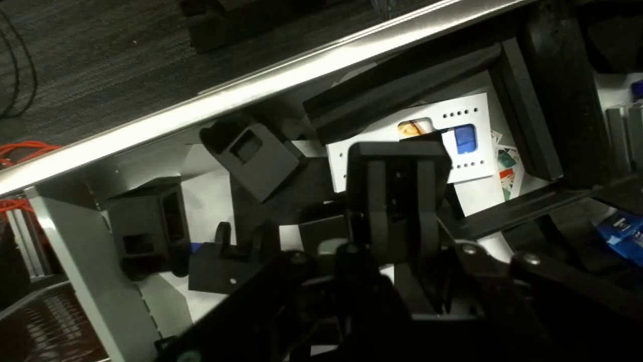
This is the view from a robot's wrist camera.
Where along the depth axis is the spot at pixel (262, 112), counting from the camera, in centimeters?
About 30.3 centimeters.
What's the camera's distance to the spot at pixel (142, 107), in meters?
About 1.024 meters.
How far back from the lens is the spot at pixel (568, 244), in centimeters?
About 31.7 centimeters.
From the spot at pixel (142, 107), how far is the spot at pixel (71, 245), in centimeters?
About 82.8 centimeters.
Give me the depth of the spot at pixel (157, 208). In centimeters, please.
About 29.4 centimeters.
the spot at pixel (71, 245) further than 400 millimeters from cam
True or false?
False.
